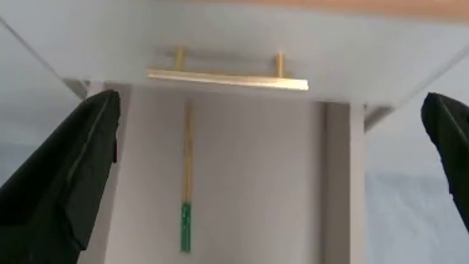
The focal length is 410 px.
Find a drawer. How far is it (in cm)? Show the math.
Position in the image: (102, 35)
Edge pixels: (13, 28), (444, 66)
Size in pixels = sqrt((444 - 13)**2 + (66 - 28)**2) = 433 px
Actual size ~ 42.2 cm
Depth = focal length * actual size / size in pixels = 410 * 42.2 / 433 = 40.0 cm
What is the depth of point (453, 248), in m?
1.006
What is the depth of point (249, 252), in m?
0.609
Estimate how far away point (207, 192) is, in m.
0.631
